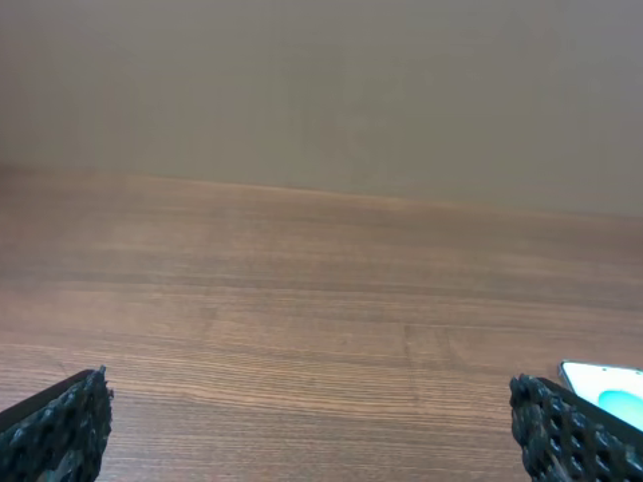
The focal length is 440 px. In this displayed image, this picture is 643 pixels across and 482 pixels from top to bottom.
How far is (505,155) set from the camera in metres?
0.607

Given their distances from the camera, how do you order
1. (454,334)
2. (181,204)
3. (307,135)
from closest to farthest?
1. (454,334)
2. (181,204)
3. (307,135)

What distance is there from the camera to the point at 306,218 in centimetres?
55.5

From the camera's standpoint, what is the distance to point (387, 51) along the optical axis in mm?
545

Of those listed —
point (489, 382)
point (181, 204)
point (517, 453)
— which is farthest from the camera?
point (181, 204)

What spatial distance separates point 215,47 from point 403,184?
31.4 cm

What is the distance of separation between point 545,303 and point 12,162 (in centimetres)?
73.2

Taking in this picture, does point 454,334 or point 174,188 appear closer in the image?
point 454,334

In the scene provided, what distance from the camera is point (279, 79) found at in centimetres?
56.6

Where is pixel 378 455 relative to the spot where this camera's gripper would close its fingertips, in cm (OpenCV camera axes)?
(3.7, 10.3, 18.0)

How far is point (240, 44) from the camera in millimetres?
546

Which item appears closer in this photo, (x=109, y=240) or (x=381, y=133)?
(x=109, y=240)

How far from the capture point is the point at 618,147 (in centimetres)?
59.6

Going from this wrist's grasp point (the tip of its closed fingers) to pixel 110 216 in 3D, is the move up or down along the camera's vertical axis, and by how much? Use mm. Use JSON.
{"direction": "up", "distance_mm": 64}

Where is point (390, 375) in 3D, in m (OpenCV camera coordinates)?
(0.054, 0.104, 0.336)

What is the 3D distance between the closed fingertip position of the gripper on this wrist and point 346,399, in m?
0.232

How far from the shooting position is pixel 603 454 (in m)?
0.070

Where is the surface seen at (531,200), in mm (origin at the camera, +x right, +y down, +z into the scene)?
(310, -60, 639)

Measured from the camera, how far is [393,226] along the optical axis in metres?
0.556

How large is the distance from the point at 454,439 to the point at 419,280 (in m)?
0.188

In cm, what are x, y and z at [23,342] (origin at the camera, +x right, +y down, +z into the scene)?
(-23.3, 7.9, 33.6)

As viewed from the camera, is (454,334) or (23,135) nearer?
(454,334)

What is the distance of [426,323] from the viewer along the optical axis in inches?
15.48

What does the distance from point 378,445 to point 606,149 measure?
21.41 inches

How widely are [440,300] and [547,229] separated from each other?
0.256 m

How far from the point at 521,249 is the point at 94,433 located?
52.9cm

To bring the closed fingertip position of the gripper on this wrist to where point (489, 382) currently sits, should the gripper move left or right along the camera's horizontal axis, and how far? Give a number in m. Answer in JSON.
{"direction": "right", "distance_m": 0.132}
